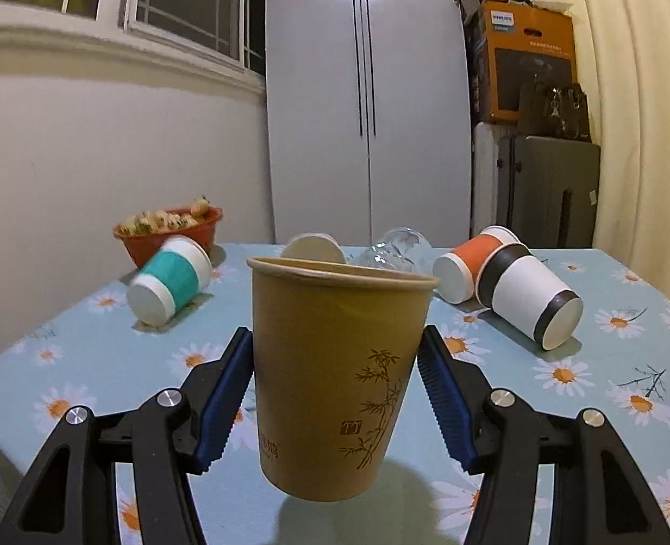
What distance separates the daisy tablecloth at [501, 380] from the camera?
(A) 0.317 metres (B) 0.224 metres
(B)
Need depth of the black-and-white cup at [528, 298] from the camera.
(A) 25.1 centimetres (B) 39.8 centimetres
(A)
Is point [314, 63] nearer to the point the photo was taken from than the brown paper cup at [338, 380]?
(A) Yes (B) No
(B)
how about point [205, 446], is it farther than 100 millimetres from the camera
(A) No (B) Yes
(A)
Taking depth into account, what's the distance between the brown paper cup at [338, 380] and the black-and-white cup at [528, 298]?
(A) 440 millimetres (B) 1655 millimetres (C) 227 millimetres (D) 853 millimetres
(C)
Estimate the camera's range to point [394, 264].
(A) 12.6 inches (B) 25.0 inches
(A)
